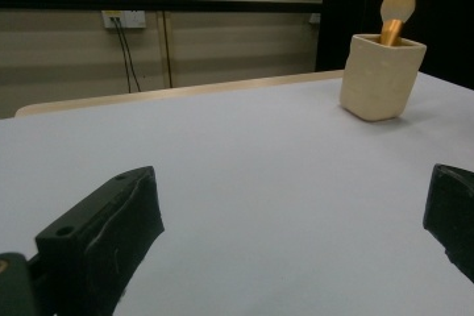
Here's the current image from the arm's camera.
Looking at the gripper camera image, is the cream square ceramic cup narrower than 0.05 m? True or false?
false

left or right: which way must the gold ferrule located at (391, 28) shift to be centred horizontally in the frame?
left

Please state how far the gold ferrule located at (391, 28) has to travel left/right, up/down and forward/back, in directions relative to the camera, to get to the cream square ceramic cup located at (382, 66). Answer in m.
0.024 left; 0.062 down; 0.025 back

